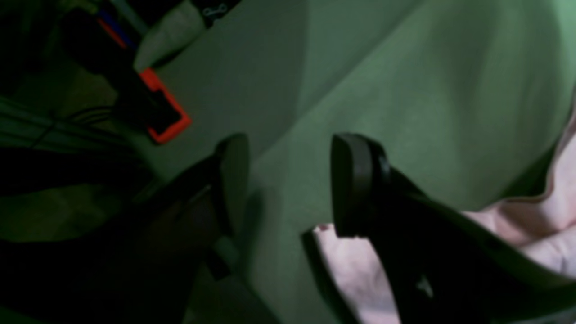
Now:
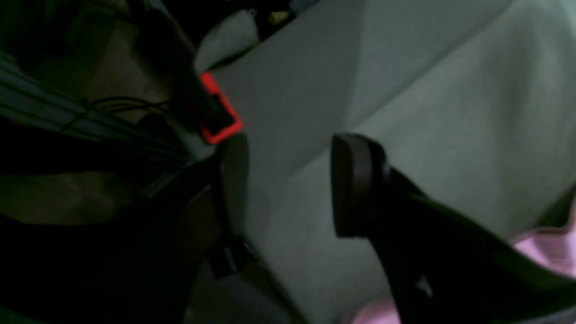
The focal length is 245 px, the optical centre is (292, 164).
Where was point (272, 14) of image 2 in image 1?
[216, 4]
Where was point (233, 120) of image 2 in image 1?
[180, 116]
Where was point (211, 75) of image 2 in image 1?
[154, 72]
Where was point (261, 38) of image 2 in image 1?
[205, 30]
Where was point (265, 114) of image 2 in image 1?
[213, 107]
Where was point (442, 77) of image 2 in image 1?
[392, 52]
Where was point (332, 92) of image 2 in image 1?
[280, 78]
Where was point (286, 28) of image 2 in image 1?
[228, 16]
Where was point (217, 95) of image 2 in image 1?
[160, 92]
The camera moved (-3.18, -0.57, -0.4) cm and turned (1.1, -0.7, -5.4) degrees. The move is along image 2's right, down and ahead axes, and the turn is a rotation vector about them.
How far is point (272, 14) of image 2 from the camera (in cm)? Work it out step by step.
Match in image 1: (216, 4)
Lens distortion: small
Without the rotation = (216, 4) rotated by (-1.1, 0.7, 5.4) degrees = (235, 5)
Shift in x = 235 - 272 = -37 px
Pixels from centre = 235 - 292 = -57 px
Depth = (focal length * move right - pixels from centre * move ahead) / shift = (245 * (-3.18) - (-57) * (-0.4)) / (-37) = (-779.1 - 22.8) / (-37) = -801.9 / (-37) = 21.7 cm
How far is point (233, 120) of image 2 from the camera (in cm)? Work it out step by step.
Match in image 1: (180, 116)
Lens distortion: small
Without the rotation = (180, 116) rotated by (-1.1, 0.7, 5.4) degrees = (189, 111)
Shift in x = 189 - 233 = -44 px
Pixels from centre = 189 - 292 = -103 px
Depth = (focal length * move right - pixels from centre * move ahead) / shift = (245 * (-3.18) - (-103) * (-0.4)) / (-44) = (-779.1 - 41.2) / (-44) = -820.3 / (-44) = 18.6 cm
